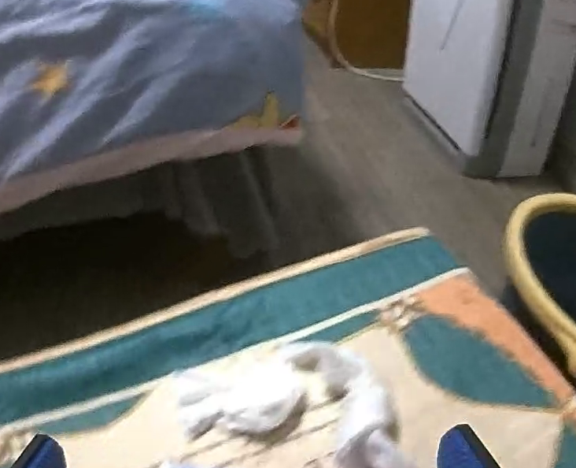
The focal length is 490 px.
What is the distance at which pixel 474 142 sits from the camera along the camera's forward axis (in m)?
0.98

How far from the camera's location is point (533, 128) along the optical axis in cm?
96.4

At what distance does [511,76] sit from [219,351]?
2.710 feet

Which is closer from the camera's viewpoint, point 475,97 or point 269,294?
point 269,294

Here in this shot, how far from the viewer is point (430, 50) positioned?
107.5 cm

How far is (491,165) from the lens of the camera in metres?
1.01

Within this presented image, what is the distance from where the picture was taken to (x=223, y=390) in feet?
1.07

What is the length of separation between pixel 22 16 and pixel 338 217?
24.48 inches

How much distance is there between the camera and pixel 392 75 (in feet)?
4.82

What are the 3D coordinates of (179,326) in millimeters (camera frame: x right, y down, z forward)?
(-85, 72, 370)

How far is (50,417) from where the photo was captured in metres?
0.30

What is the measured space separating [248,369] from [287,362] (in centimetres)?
3.0

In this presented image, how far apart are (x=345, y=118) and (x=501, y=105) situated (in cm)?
41.2

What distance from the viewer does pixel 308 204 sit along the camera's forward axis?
91.0 centimetres

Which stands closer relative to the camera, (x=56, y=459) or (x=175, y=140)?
(x=56, y=459)

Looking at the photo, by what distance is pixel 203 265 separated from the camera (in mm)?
770

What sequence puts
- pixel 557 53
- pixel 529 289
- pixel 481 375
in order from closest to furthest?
pixel 481 375 < pixel 529 289 < pixel 557 53

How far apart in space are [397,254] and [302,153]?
639 millimetres

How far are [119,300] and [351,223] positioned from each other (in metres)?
0.42

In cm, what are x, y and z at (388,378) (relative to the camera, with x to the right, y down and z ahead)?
(7.7, 10.7, 34.9)

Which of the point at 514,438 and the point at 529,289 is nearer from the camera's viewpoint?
the point at 514,438

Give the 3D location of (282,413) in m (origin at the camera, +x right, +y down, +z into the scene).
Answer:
(-0.003, 0.120, 0.309)

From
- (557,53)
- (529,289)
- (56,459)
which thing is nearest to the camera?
(56,459)
